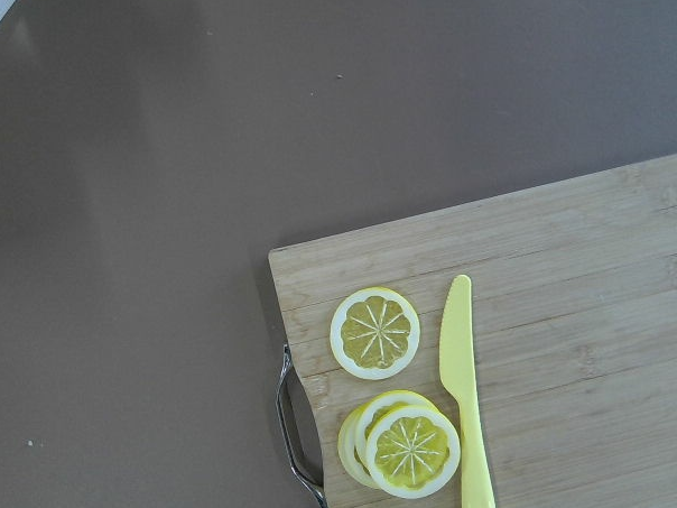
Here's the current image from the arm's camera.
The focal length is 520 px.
1. How much distance lies between point (284, 427) and point (140, 20), point to point in metres? Roughly is fine. Format: JSON
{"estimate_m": 0.29}
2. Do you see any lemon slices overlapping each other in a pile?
Yes, some of the lemon slices are piled on top of each other near the board's edge.
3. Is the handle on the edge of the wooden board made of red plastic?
No, the handle on the board's edge is shiny, silver-coloured metal.
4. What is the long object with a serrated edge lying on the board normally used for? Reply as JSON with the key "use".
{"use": "cutting food"}
5. Point (515, 95) from the slim yellow knife at (463, 404), distance in metres? Roughly is fine. Format: JSON
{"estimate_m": 0.21}
